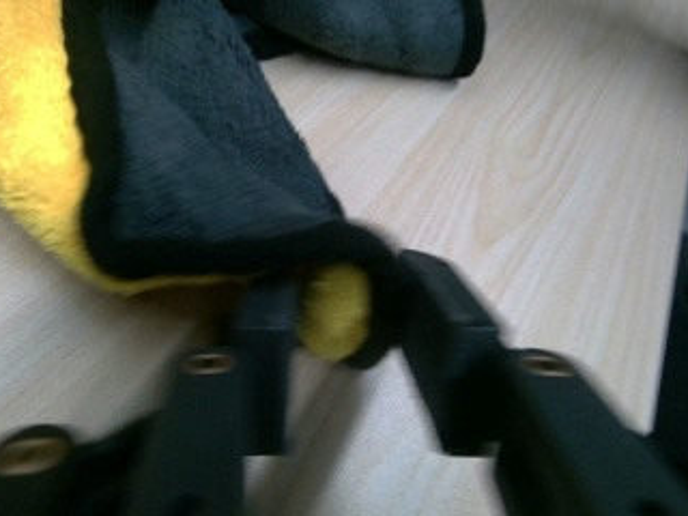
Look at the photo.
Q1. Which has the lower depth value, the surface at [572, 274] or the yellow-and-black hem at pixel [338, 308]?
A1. The yellow-and-black hem at pixel [338, 308], it seems.

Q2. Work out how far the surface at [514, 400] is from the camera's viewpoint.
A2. It's about 6.6 cm away.

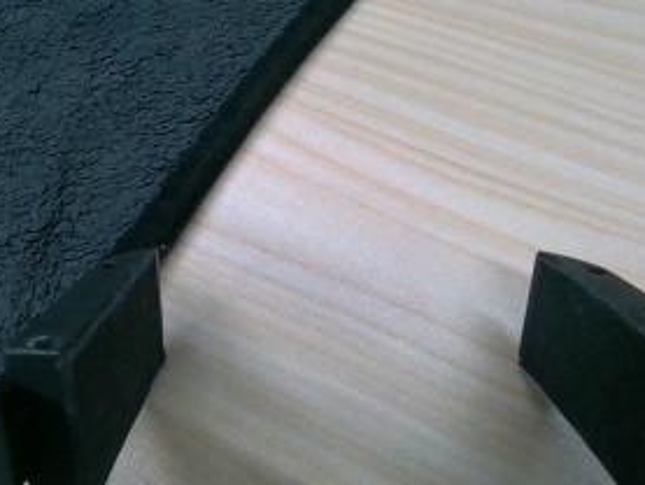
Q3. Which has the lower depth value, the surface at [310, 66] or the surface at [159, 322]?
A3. The surface at [159, 322], it seems.

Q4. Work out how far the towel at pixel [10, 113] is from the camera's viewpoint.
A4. It's about 13.1 cm away.

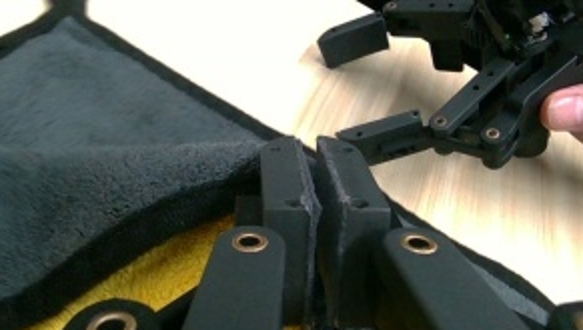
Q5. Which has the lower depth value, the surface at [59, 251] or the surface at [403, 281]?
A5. The surface at [403, 281], it seems.

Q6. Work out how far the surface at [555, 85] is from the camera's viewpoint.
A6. It's about 19.1 cm away.

